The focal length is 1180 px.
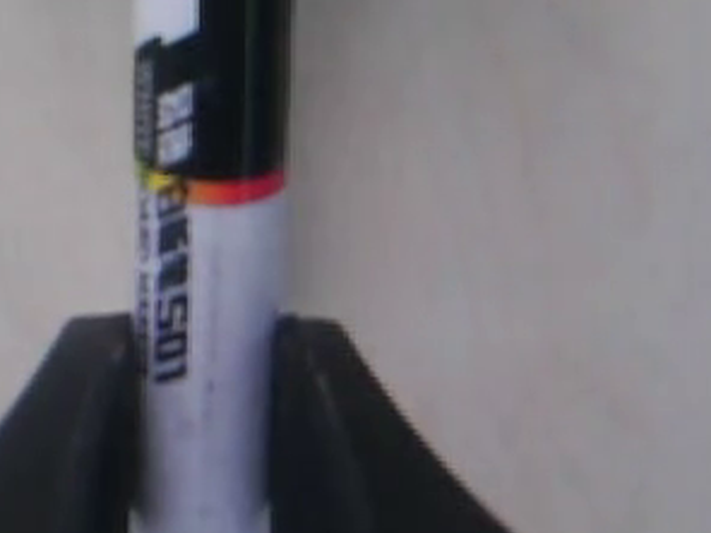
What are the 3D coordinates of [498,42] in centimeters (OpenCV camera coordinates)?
(1.5, -2.4, 12.8)

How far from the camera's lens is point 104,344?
107mm

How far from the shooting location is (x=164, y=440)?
0.108 meters

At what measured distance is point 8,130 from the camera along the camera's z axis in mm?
128

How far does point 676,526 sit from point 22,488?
0.100 m

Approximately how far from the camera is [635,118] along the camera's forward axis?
134 mm

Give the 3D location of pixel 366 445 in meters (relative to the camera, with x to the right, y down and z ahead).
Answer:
(0.001, 0.013, 0.094)

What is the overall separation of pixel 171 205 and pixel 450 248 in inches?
1.88

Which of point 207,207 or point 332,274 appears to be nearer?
point 207,207

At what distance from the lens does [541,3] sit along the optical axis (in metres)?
0.127

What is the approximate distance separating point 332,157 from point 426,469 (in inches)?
1.94

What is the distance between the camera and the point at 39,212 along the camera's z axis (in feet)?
0.437

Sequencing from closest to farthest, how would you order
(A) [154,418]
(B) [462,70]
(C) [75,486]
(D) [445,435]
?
1. (C) [75,486]
2. (A) [154,418]
3. (B) [462,70]
4. (D) [445,435]

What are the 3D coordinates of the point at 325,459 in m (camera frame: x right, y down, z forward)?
(-0.002, 0.014, 0.092)

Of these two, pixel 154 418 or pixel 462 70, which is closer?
pixel 154 418

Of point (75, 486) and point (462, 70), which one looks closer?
point (75, 486)

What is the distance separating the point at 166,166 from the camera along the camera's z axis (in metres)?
0.098

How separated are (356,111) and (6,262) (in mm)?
45

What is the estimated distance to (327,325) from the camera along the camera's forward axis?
117 mm

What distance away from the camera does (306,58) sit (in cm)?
12.7

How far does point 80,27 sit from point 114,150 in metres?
0.015

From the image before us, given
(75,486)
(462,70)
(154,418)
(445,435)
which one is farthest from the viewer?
(445,435)
